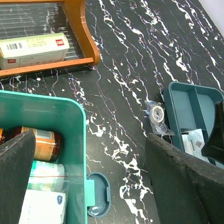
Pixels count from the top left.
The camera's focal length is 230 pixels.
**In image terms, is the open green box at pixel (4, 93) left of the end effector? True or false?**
true

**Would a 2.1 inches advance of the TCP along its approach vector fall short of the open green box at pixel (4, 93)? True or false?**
true

